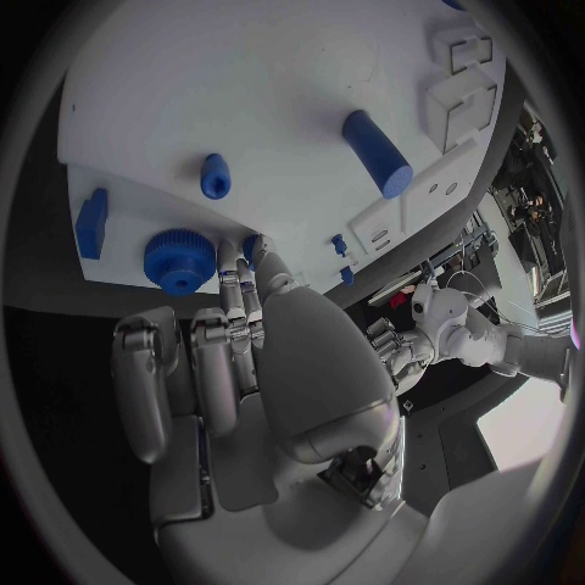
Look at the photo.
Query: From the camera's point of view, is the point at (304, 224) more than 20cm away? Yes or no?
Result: No.
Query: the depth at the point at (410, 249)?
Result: It's 33.2cm away.
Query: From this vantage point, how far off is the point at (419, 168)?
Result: 11.3cm or so.
